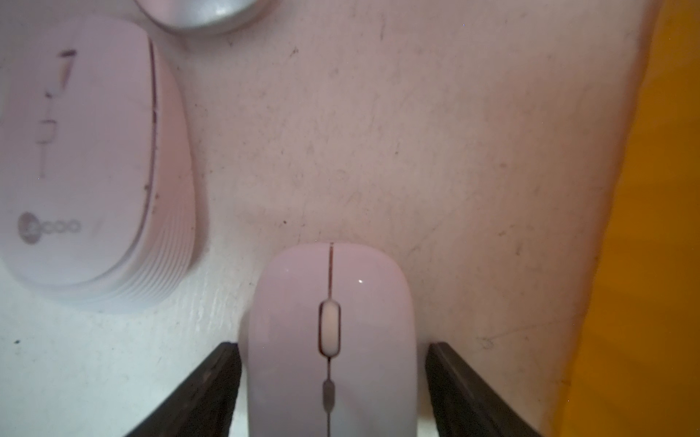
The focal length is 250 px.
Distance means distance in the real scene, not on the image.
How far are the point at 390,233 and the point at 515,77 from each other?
7.1cm

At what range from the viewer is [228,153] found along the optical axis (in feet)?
0.320

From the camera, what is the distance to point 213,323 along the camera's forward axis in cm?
10.4

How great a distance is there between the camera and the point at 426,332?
3.95 inches

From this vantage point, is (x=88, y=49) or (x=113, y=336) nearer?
(x=88, y=49)

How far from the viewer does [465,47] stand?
0.090m

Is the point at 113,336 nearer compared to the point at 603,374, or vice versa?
the point at 603,374

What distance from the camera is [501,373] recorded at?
100 millimetres

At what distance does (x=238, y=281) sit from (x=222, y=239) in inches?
0.69

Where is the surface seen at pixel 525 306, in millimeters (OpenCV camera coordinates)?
(73, 33, 97)

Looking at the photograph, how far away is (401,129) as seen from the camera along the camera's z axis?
0.093 m

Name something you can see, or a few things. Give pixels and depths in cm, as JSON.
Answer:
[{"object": "white mouse", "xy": [329, 341], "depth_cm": 7.9}]

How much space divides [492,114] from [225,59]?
0.104 meters

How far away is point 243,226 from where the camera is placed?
10.0 centimetres

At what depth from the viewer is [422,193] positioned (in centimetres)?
9.5

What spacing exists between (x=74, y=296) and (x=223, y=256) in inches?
1.82

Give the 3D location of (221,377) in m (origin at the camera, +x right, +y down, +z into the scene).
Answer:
(-0.037, 0.046, 0.075)
